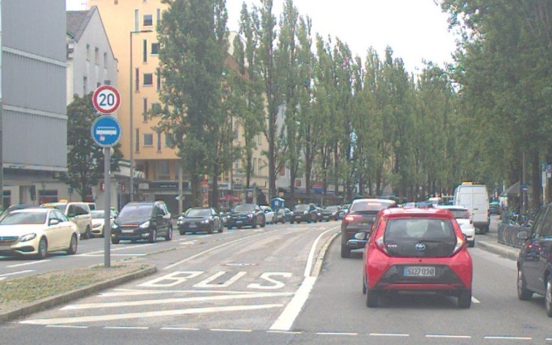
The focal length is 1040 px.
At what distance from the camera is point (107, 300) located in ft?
56.2

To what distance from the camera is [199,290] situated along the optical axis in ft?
62.2

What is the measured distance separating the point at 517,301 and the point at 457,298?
158 cm

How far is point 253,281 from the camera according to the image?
21.0 m

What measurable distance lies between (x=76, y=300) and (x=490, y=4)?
38.7 metres

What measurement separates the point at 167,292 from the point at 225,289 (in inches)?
53.6

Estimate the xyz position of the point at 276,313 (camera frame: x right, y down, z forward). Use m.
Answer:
(0.02, 1.91, 14.92)

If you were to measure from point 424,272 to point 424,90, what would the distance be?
124 feet

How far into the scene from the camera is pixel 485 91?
5140 cm

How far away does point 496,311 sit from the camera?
15150 millimetres

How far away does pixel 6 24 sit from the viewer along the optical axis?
7750cm

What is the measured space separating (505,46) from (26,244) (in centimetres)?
2832

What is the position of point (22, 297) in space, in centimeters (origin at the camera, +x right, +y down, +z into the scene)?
(-383, 181, 1633)

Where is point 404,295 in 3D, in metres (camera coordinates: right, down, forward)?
(1.93, 1.77, 15.56)

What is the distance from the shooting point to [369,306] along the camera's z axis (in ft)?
51.6

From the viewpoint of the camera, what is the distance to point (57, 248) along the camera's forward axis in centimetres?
3291

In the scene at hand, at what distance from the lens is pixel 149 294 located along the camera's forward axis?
1808 cm

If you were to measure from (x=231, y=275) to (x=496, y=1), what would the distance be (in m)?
32.9
